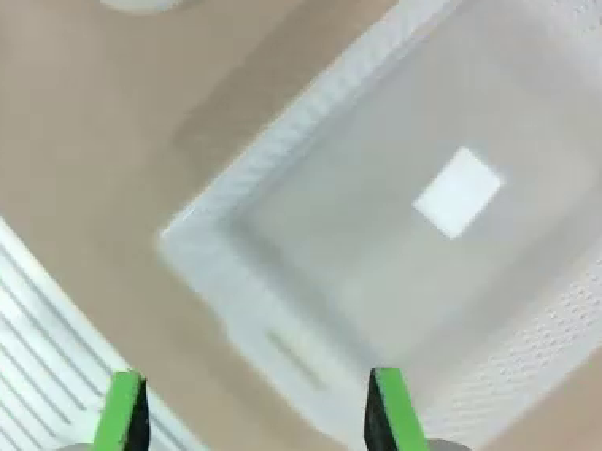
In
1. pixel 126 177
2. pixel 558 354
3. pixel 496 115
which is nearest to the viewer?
pixel 558 354

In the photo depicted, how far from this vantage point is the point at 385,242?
0.37 m

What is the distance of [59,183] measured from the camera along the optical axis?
1.286 feet

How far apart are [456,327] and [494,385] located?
0.05 m

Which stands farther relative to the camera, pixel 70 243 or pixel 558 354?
pixel 70 243

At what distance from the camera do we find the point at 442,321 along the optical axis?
1.230 feet

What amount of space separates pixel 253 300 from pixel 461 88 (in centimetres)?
18.9

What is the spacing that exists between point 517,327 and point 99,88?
0.33 meters

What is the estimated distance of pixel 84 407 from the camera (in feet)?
1.85

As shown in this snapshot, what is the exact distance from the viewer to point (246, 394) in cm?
39.6

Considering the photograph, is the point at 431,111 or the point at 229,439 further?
the point at 229,439

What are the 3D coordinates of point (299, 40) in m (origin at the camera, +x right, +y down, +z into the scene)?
(0.001, -0.120, 0.362)

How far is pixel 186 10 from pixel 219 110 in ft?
0.24

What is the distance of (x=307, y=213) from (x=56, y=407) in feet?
1.29

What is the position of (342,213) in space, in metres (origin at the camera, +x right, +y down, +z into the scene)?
(0.027, -0.008, 0.374)

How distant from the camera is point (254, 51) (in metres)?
0.37

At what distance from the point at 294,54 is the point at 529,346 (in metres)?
0.24

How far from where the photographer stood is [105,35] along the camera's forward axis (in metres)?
0.37

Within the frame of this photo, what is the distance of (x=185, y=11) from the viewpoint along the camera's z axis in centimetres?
36.7

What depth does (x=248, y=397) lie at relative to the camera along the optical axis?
39.6 centimetres

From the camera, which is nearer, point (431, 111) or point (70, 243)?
point (431, 111)

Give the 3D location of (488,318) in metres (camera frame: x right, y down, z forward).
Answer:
(0.127, 0.061, 0.371)

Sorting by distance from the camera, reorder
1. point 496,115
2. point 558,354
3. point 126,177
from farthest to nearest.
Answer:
point 126,177
point 496,115
point 558,354
